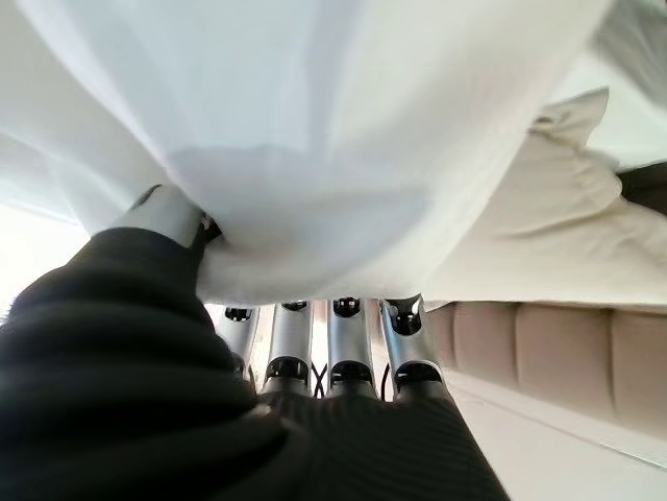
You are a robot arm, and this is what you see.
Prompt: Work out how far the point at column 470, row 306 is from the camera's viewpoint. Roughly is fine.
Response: 32 in

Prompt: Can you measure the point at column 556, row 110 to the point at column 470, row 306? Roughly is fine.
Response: 21 in

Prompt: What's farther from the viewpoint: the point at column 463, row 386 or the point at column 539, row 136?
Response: the point at column 463, row 386

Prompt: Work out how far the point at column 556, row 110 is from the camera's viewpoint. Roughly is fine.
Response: 16 in

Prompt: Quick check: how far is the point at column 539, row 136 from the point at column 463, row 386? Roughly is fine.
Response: 24 in

